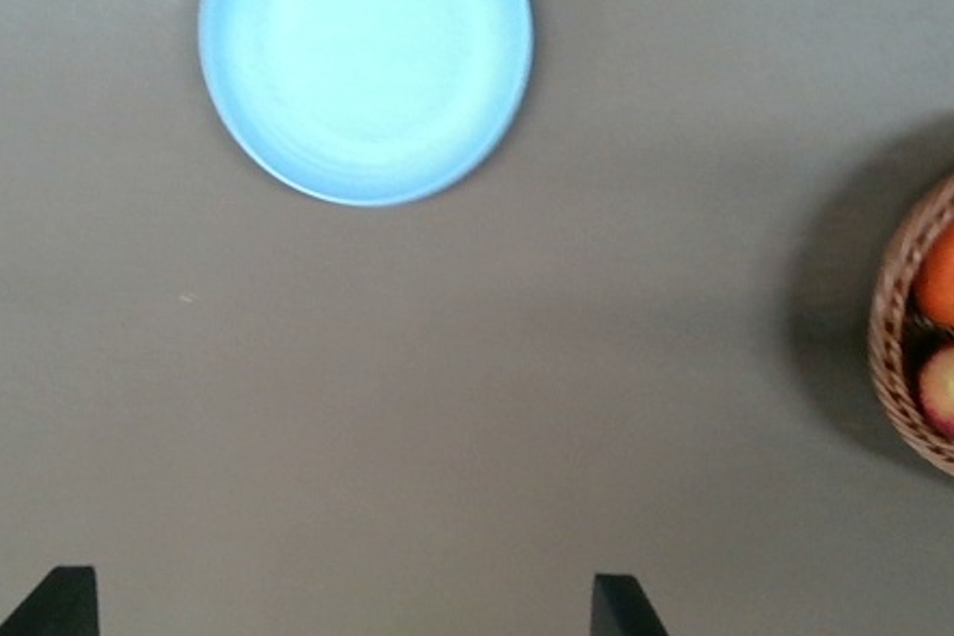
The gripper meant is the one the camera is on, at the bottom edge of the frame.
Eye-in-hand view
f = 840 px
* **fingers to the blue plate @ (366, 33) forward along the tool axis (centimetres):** 37.8
